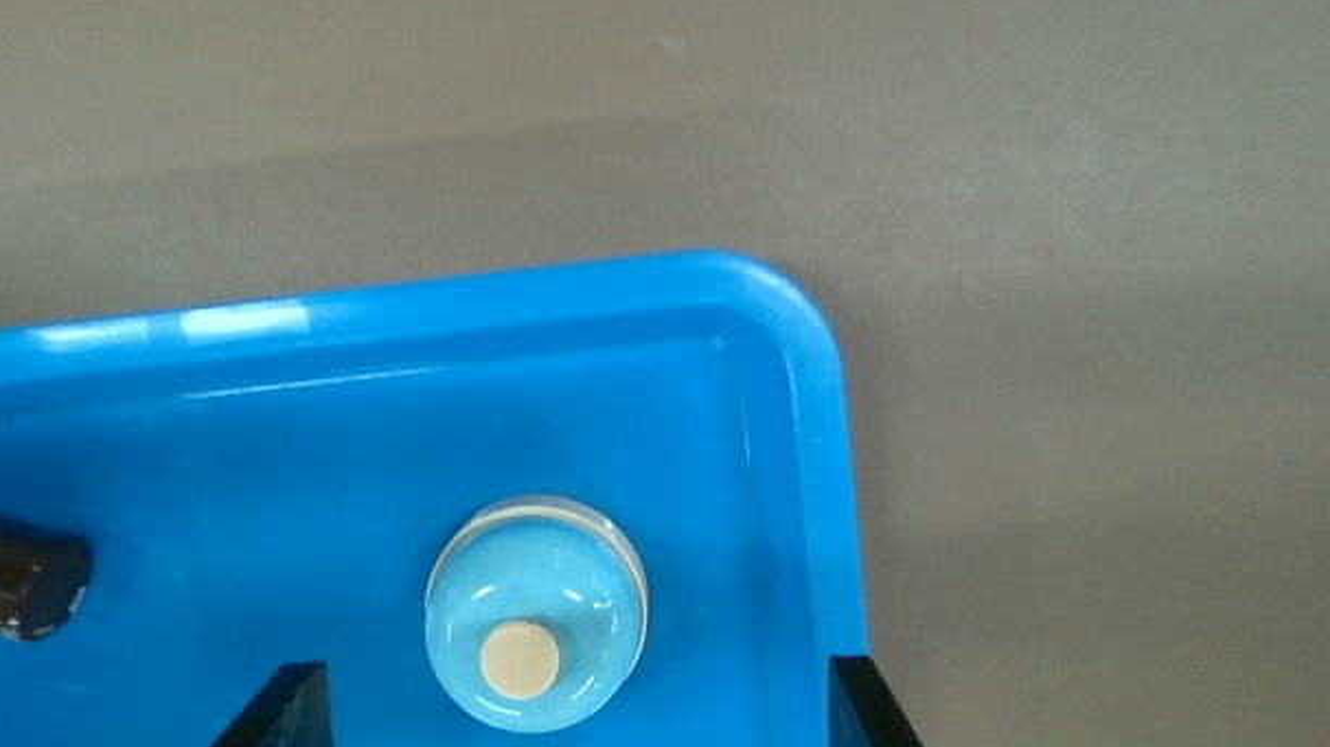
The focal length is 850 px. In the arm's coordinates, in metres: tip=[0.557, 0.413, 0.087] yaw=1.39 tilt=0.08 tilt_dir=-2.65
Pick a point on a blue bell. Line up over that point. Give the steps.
Blue bell: at (533, 616)
Going straight down, the gripper lands at: (601, 578)
Offset right in the picture ≈ -0.017 m
Offset up in the picture ≈ -0.007 m
Picture right, in the arm's axes = (cos(yaw), sin(yaw)) = (cos(1.39), sin(1.39)) = (0.180, 0.984)
Picture up, in the arm's axes = (-sin(yaw), cos(yaw)) = (-0.984, 0.180)
Move = offset right × picture right + offset up × picture up = -0.017 × (0.180, 0.984) + (-0.007) × (-0.984, 0.180) = (0.004, -0.018) m
Target = tip + move = (0.557, 0.413) + (0.004, -0.018) = (0.561, 0.395) m
Distance to move = √(0.004² + (-0.018)²) = 0.018 m
Lined up before the move (within 0.02 m)? 0.018 < 0.02, so yes
